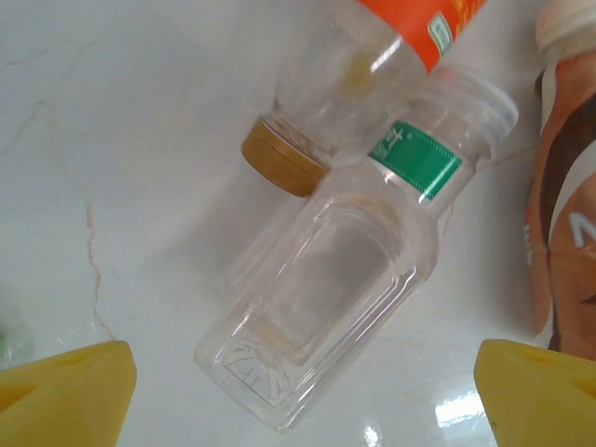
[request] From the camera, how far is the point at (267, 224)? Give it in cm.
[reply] 19.9 centimetres.
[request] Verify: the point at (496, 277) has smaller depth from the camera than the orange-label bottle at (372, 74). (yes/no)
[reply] No.
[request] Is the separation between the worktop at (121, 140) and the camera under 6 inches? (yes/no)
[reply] No.
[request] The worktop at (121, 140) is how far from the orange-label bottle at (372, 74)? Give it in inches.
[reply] 5.8 inches.
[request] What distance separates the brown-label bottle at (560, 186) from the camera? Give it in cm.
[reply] 13.9 centimetres.
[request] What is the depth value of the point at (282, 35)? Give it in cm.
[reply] 18.6 centimetres.
